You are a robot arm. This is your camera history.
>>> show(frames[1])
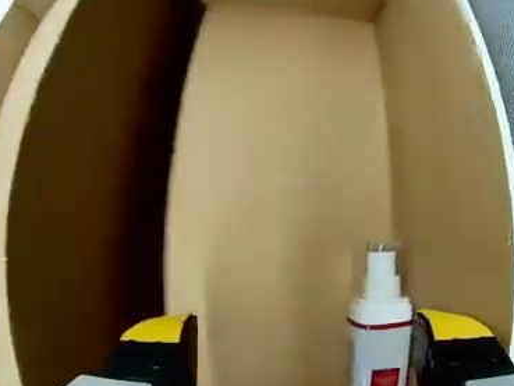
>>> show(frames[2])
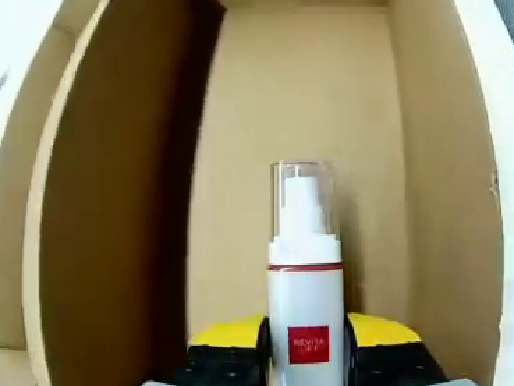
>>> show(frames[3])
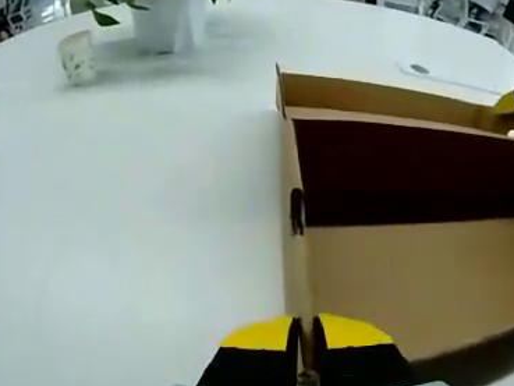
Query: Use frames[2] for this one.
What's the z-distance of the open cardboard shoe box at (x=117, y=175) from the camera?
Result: Roughly 13.4 centimeters.
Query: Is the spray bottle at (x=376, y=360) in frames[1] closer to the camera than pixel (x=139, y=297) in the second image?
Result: Yep.
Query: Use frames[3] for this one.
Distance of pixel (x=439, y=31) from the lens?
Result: Roughly 71.9 centimeters.
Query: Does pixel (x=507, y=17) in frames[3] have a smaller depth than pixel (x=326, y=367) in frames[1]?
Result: Nope.
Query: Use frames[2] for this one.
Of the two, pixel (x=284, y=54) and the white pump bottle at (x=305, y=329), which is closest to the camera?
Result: The white pump bottle at (x=305, y=329).
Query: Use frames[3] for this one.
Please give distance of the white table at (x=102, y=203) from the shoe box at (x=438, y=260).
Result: Roughly 30.4 centimeters.
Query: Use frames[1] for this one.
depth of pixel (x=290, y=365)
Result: Roughly 13.7 centimeters.
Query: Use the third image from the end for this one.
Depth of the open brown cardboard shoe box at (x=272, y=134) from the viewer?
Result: Roughly 16.1 centimeters.
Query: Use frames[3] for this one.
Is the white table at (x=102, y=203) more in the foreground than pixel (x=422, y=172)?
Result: Nope.
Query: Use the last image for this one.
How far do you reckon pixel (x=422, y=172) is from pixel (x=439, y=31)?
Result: Roughly 85.3 centimeters.
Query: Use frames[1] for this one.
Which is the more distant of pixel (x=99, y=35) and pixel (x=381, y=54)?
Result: Pixel (x=381, y=54).
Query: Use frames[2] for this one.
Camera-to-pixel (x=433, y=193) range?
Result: Roughly 11.0 centimeters.
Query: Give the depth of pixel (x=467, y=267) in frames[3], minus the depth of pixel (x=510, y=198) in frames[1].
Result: 12.6 centimeters.
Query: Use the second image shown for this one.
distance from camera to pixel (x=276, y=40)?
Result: Roughly 18.6 centimeters.
